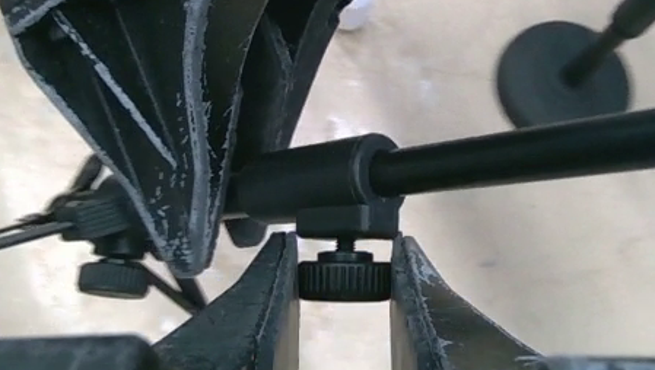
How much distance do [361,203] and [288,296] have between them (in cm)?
2.9

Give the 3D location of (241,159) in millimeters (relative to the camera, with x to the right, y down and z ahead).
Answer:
(-23, -7, 169)

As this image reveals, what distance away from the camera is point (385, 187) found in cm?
13.3

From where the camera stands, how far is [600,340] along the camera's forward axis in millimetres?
448

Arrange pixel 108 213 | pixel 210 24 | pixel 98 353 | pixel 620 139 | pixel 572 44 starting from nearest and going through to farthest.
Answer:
pixel 98 353, pixel 620 139, pixel 210 24, pixel 108 213, pixel 572 44

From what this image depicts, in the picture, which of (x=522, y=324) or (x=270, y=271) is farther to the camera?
(x=522, y=324)

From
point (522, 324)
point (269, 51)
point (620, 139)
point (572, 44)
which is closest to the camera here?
point (620, 139)

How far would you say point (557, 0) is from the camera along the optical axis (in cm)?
51.8

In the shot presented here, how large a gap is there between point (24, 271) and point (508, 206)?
34.7 cm

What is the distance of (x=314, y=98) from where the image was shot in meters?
0.49

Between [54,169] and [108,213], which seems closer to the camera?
[108,213]

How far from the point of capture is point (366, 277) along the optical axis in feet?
0.37

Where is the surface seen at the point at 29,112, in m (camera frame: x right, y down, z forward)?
(-0.221, -0.054, 0.477)

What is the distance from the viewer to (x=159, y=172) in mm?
167

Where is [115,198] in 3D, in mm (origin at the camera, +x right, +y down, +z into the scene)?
(-62, 4, 190)

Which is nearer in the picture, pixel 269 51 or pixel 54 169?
pixel 269 51

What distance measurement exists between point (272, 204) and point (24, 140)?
0.39 metres

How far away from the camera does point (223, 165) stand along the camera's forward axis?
15.7cm

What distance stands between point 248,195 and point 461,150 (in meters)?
0.06

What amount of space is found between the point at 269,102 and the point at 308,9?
2.7 centimetres

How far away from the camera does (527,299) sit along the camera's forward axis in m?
0.45

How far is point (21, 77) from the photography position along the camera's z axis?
1.586 ft

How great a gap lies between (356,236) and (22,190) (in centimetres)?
39.6
